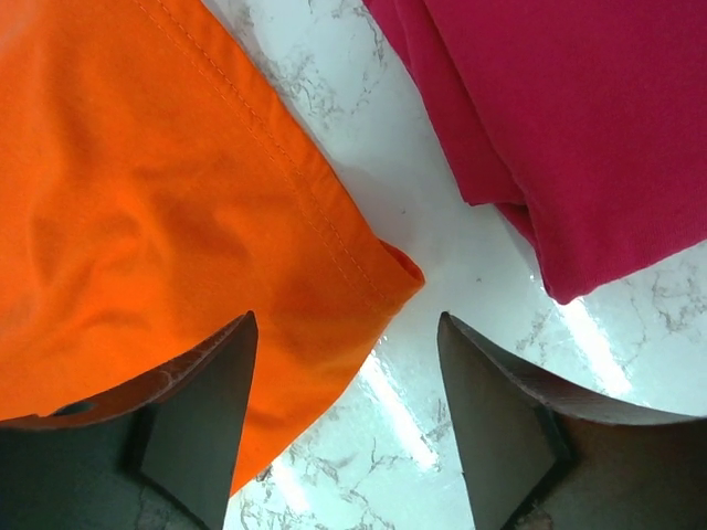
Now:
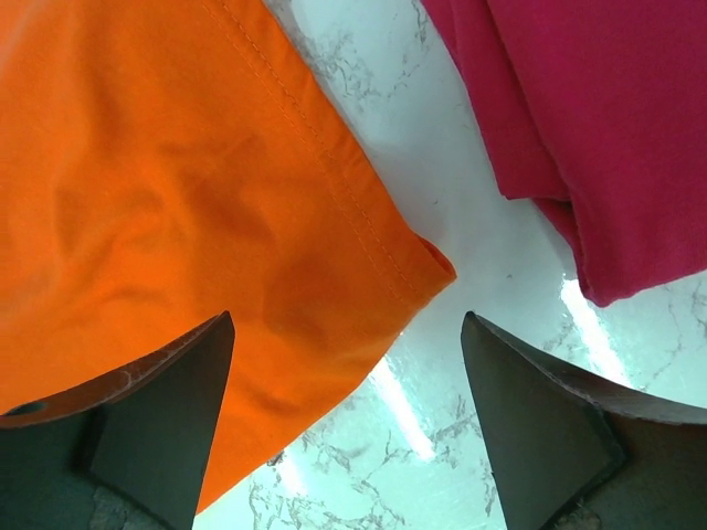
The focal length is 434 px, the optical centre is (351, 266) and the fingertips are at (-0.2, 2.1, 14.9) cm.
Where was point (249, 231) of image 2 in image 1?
[224, 249]
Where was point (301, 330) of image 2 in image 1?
[279, 343]
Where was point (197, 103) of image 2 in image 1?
[167, 128]
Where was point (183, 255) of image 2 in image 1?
[161, 277]
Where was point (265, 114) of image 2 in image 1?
[234, 135]
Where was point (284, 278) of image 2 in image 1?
[260, 294]
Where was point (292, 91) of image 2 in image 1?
[258, 112]
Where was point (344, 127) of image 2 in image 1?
[310, 144]
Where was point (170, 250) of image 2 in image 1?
[148, 272]
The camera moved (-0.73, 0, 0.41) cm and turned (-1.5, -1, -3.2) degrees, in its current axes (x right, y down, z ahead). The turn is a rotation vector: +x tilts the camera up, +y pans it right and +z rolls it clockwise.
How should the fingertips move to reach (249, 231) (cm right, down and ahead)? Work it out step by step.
Match in image 1: (224, 249)
Lens distortion: small
With the camera's turn undone = (224, 249) rotated by (1.5, 1, 3.2) degrees = (233, 231)
Shift in x = 233 - 249 = -16 px
Pixels from centre = 233 - 351 = -118 px
Depth = (focal length × move right - pixels from centre × move ahead) / shift = (434 × (-0.73) - (-118) × 0.41) / (-16) = (-316.82 - (-48.38)) / (-16) = -268.44 / (-16) = 16.8 cm
Right of the camera = (x - centre x) × depth / focal length = (249 - 351) × 16.8 / 434 = -3.9 cm
Down from the camera = (y - centre y) × depth / focal length = (231 - 266) × 16.8 / 434 = -1.4 cm
Offset = (right, down, depth) - fingertips = (-3.9, -1.4, 16.8) - (-0.2, 2.1, 14.9) = (-3.7, -3.5, 1.9) cm
Would closing now pinch that exact spot? no
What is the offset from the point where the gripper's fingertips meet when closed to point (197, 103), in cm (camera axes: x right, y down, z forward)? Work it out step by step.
Match in image 1: (167, 128)
Lens distortion: small
With the camera's turn undone = (167, 128) rotated by (1.5, 1, 3.2) degrees = (183, 107)
Shift in x = 183 - 197 = -14 px
Pixels from centre = 183 - 351 = -168 px
Depth = (focal length × move right - pixels from centre × move ahead) / shift = (434 × (-0.73) - (-168) × 0.41) / (-14) = (-316.82 - (-68.88)) / (-14) = -247.94 / (-14) = 17.7 cm
Right of the camera = (x - centre x) × depth / focal length = (197 - 351) × 17.7 / 434 = -6.3 cm
Down from the camera = (y - centre y) × depth / focal length = (103 - 266) × 17.7 / 434 = -6.6 cm
Offset = (right, down, depth) - fingertips = (-6.3, -6.6, 17.7) - (-0.2, 2.1, 14.9) = (-6.1, -8.7, 2.8) cm
Would closing now pinch that exact spot? no
